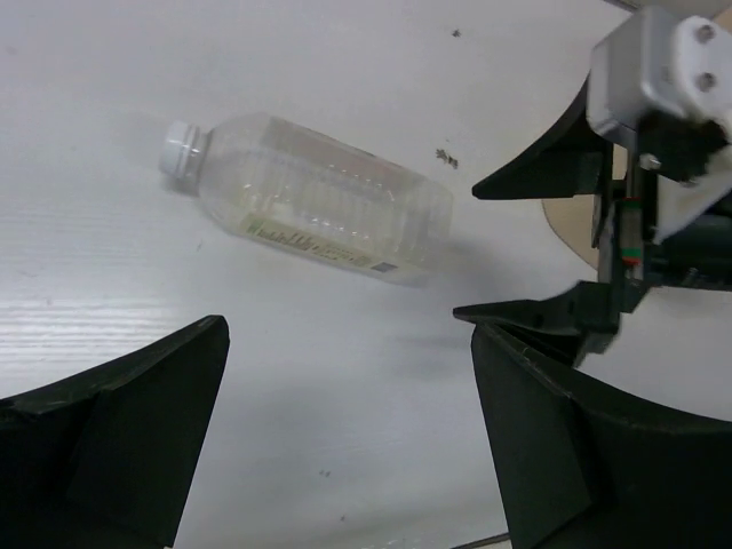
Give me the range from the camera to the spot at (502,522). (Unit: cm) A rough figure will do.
around 43 cm
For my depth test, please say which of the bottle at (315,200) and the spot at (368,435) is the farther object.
the spot at (368,435)
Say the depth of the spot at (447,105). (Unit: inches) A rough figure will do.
around 20 in
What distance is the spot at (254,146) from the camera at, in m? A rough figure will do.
around 0.32 m
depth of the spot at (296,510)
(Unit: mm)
around 354 mm
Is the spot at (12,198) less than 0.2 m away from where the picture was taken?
no
